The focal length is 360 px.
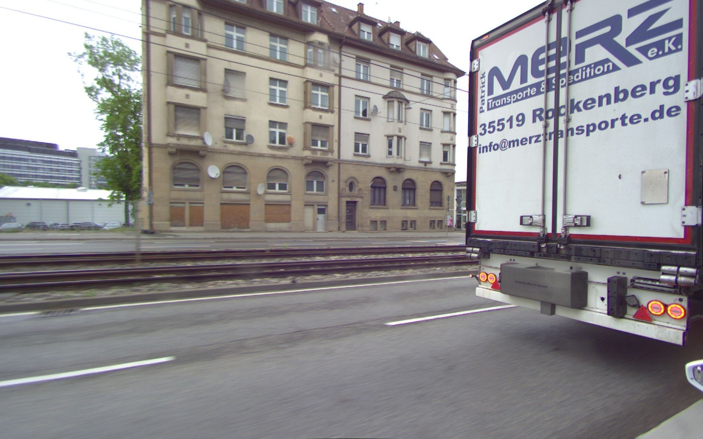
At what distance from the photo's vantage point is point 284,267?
9192 millimetres

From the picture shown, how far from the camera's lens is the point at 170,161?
24665 millimetres

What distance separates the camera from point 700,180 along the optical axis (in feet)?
10.1

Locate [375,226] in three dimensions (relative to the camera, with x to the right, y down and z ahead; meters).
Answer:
(1.94, 0.44, 33.69)

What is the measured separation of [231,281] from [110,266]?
3459mm

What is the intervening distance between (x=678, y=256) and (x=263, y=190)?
1068 inches

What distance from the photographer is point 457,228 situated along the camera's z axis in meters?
4.33

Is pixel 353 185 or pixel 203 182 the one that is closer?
pixel 203 182

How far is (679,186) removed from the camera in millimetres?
2864

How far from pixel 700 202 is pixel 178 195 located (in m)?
26.7

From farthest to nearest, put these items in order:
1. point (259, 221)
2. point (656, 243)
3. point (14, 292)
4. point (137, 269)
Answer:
1. point (259, 221)
2. point (137, 269)
3. point (14, 292)
4. point (656, 243)

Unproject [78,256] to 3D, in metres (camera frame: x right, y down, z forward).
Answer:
(-7.60, 0.91, 9.92)

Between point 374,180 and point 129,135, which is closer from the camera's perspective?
point 374,180

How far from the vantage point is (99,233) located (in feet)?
66.9

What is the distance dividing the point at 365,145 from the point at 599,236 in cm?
3071

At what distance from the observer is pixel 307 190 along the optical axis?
29964 mm

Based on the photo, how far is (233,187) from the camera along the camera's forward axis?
26881mm

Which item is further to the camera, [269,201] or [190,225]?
[269,201]

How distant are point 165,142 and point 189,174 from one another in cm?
260

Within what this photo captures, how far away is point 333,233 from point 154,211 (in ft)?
41.0

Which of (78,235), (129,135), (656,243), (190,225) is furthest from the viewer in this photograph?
(129,135)

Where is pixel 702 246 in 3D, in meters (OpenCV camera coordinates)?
(3.00, 0.20, 3.11)

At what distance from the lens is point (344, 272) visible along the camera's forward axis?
361 inches
